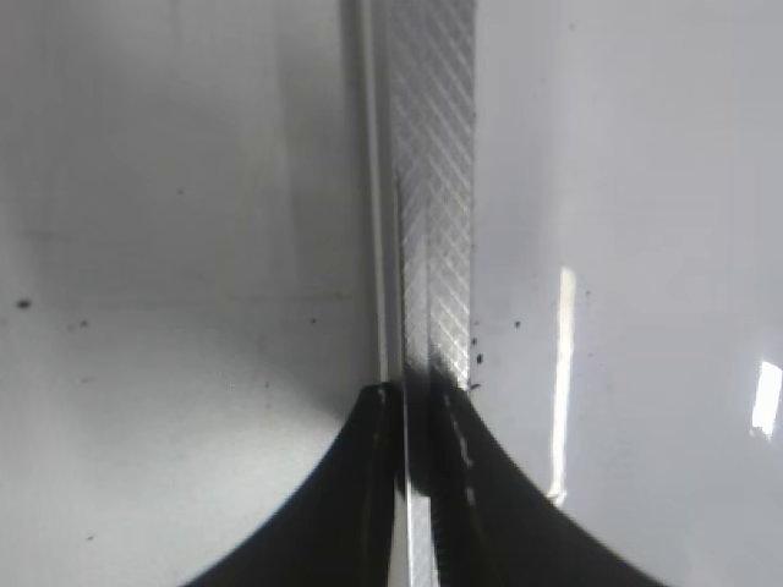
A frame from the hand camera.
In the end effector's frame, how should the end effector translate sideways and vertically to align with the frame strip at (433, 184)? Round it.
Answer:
0.01 m right, 0.05 m up
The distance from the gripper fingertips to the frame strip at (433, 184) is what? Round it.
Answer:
Approximately 0.05 m
